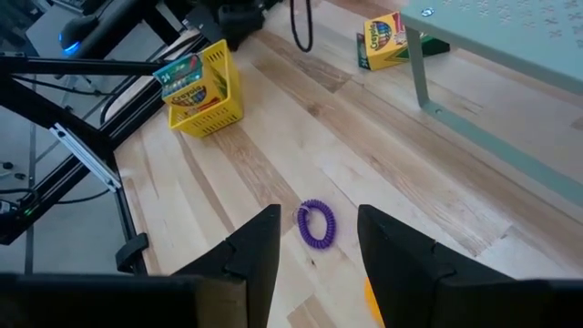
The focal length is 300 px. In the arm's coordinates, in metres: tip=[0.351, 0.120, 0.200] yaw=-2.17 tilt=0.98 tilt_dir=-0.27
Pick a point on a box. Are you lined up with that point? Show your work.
Box: at (193, 82)
Spot straight below the gripper: (402, 292)
Offset right in the image ≈ -0.229 m
Offset up in the image ≈ 0.288 m
Image right, in the arm's axes = (cos(yaw), sin(yaw)) = (cos(-2.17), sin(-2.17)) = (-0.564, -0.826)
Image up, in the arm's axes = (-sin(yaw), cos(yaw)) = (0.826, -0.564)
Move = offset right × image right + offset up × image up = -0.229 × (-0.564, -0.826) + 0.288 × (0.826, -0.564) = (0.367, 0.027) m
Goal = tip + move = (0.351, 0.120) + (0.367, 0.027) = (0.718, 0.147) m
Length of the move = √(0.367² + 0.027²) = 0.368 m
Lined up (within 0.02 m)? 0.368 ≥ 0.02, so no
